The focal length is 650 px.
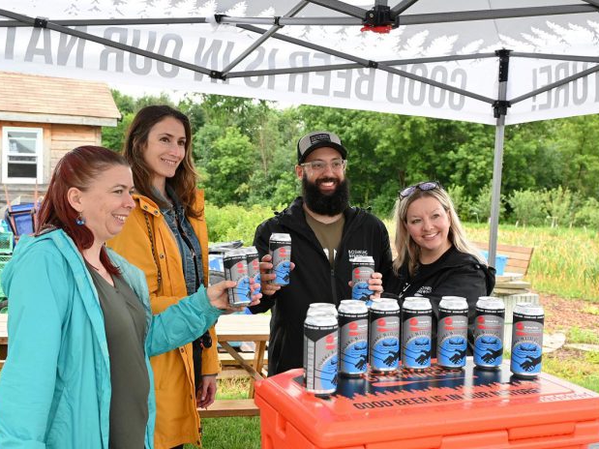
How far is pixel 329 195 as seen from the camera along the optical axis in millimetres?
2825

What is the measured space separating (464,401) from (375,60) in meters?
2.77

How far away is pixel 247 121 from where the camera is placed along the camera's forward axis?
2068 centimetres

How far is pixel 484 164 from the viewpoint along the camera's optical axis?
19.6 meters

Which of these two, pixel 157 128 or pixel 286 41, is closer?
pixel 157 128

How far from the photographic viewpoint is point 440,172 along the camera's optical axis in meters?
20.7

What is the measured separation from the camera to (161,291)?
2.24 meters

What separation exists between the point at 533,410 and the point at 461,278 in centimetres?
65

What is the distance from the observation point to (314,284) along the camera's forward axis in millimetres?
2723

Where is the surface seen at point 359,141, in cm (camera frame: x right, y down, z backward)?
(201, -277, -2189)

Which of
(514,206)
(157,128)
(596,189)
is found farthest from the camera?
(596,189)

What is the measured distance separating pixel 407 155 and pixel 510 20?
1780cm

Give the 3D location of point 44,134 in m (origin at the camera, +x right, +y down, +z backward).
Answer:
(-4.84, -1.70, -12.41)

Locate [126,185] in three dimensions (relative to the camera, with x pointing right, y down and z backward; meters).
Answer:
(-0.46, -0.10, -1.73)

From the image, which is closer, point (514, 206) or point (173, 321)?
point (173, 321)

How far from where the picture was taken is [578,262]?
36.1 ft

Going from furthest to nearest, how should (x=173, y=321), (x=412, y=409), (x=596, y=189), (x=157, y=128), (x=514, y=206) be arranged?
(x=596, y=189)
(x=514, y=206)
(x=157, y=128)
(x=173, y=321)
(x=412, y=409)

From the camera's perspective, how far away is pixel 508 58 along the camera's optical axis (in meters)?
4.24

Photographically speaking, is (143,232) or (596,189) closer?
(143,232)

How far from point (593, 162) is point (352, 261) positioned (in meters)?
21.9

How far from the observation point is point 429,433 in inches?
63.3

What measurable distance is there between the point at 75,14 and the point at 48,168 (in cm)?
998

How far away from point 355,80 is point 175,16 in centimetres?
123
